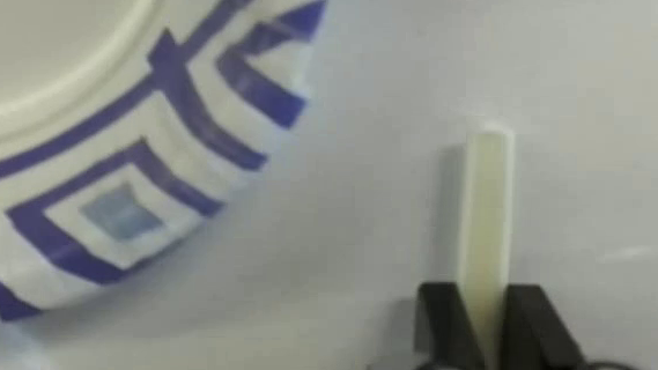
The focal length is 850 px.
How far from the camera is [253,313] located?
178 mm

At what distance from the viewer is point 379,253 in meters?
0.18

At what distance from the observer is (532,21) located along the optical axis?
16.4 centimetres

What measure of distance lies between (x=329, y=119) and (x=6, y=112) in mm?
61

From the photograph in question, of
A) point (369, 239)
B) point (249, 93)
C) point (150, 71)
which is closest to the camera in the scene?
point (249, 93)

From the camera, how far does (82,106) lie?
0.16m

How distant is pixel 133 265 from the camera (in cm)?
13.7

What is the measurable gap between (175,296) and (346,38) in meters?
0.06

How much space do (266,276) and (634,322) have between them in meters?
0.08

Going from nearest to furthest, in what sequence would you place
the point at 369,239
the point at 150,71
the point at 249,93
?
the point at 249,93 < the point at 150,71 < the point at 369,239

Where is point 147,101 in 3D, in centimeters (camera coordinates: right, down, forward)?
(-3.1, -1.4, 14.8)

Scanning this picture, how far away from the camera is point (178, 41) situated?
0.15m

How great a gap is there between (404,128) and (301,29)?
0.05m

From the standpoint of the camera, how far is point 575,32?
6.53 inches

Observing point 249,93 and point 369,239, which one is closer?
point 249,93

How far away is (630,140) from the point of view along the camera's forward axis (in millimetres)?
173

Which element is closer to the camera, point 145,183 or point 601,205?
point 145,183

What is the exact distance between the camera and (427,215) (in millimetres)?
174

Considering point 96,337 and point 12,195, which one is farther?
point 96,337

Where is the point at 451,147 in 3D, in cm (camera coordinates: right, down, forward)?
(2.4, -0.7, 17.1)

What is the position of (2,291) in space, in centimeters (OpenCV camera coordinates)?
(-5.3, 1.7, 13.5)

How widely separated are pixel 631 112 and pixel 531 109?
0.067 ft
